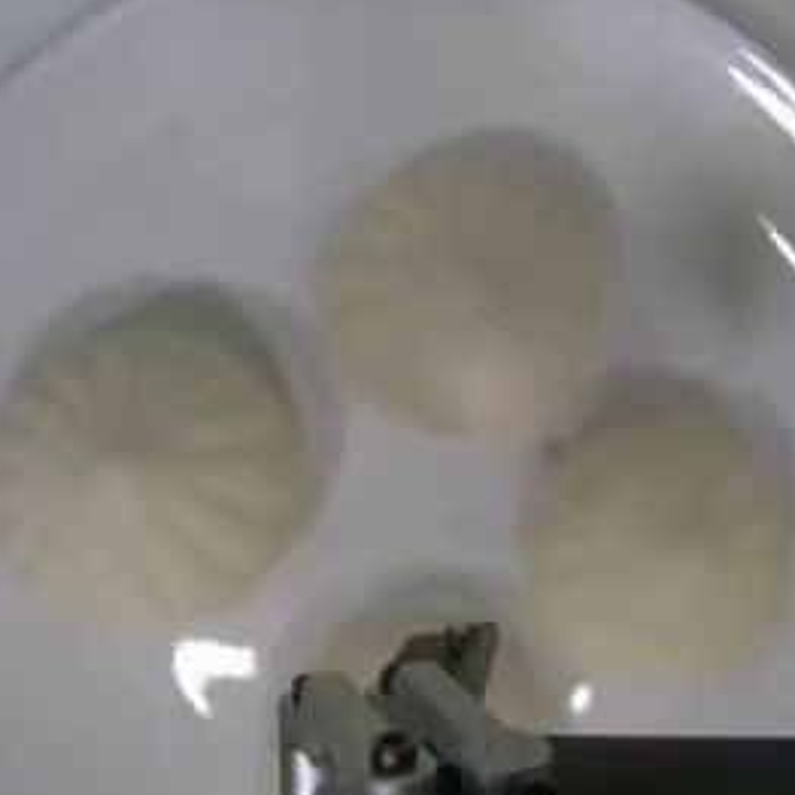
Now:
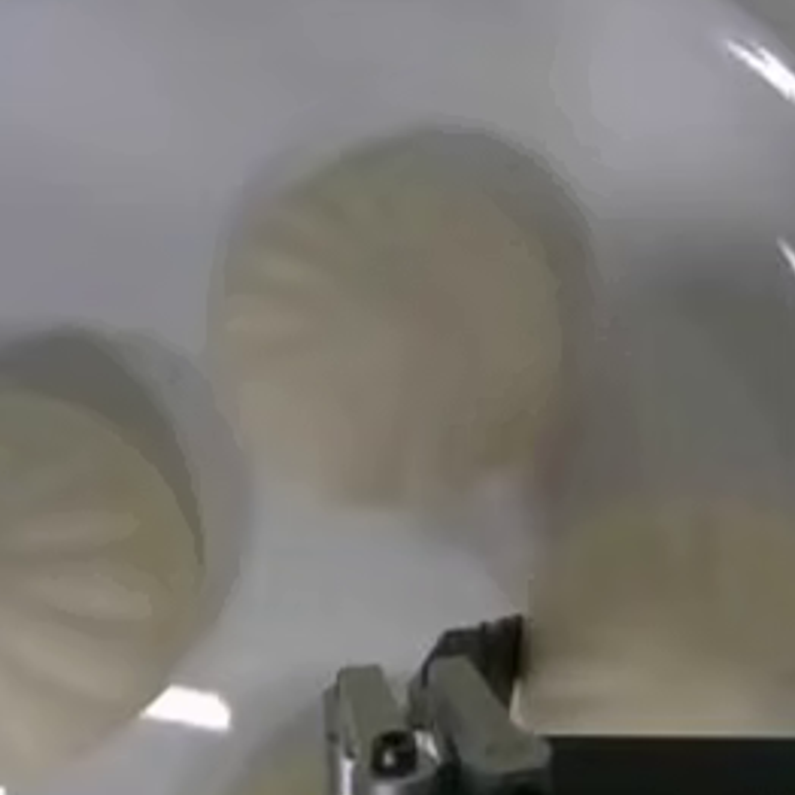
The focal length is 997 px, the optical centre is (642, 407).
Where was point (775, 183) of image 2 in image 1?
[770, 183]
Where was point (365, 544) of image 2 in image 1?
[429, 463]
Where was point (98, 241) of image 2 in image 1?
[230, 214]
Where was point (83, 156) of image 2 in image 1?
[221, 146]
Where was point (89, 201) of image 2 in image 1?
[224, 182]
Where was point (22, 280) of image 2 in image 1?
[171, 243]
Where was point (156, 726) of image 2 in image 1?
[261, 598]
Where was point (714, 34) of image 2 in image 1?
[724, 61]
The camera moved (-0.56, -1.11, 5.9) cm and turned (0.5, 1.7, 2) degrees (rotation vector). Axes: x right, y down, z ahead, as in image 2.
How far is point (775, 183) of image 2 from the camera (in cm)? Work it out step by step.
In image 1: (770, 183)
Lens distortion: small
Corrected for the turn = (770, 183) rotated by (-0.5, -1.7, -2) degrees = (732, 189)
Shift in x = 732 - 775 = -43 px
Pixels from centre = 732 - 642 = 90 px
Depth = (focal length × move right - pixels from centre × move ahead) / shift = (997 × (-0.56) - 90 × 5.9) / (-43) = (-558.32 - 531) / (-43) = -1089.32 / (-43) = 25.3 cm
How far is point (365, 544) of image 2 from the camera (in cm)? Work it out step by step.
In image 1: (429, 463)
Lens distortion: small
Corrected for the turn = (429, 463) rotated by (-0.5, -1.7, -2) degrees = (400, 480)
Shift in y = 480 - 544 = -64 px
Pixels from centre = 480 - 407 = 73 px
Depth = (focal length × move down - pixels from centre × move ahead) / shift = (997 × (-1.11) - 73 × 5.9) / (-64) = (-1106.67 - 430.7) / (-64) = -1537.37 / (-64) = 24.0 cm
